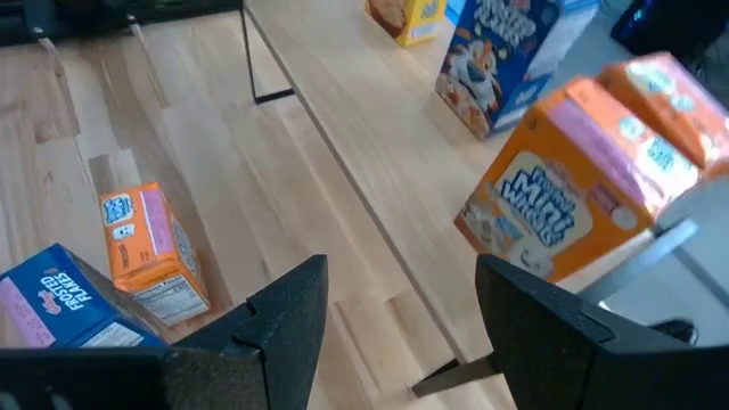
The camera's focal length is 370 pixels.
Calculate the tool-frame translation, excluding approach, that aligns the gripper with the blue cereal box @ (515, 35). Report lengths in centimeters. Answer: 8.5 centimeters right; 7.6 centimeters up
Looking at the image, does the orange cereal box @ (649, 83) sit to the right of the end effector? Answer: yes
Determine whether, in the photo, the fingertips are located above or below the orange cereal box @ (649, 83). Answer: below
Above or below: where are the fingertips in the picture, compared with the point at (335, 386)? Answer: above
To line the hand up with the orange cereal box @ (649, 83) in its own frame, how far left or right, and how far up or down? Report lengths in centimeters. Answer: 12.9 centimeters right; 4.8 centimeters up
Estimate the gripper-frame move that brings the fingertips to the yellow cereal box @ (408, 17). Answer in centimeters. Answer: 2.3 centimeters right; 9.9 centimeters up; 28.4 centimeters forward
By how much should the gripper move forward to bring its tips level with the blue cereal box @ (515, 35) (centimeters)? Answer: 17.5 centimeters
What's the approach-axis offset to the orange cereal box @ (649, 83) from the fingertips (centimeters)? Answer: 9.8 centimeters
